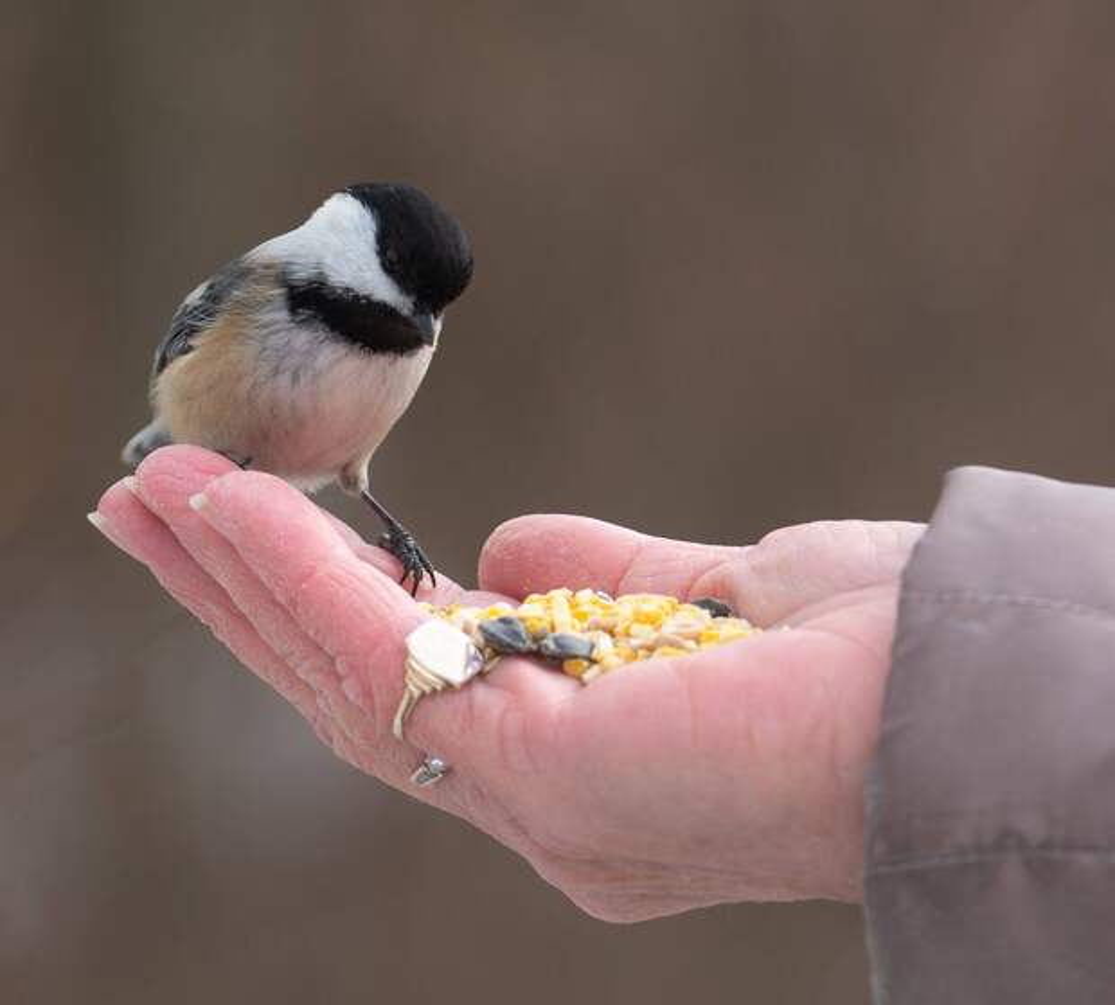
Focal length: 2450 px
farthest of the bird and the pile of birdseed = bird
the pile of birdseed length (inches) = 2.1
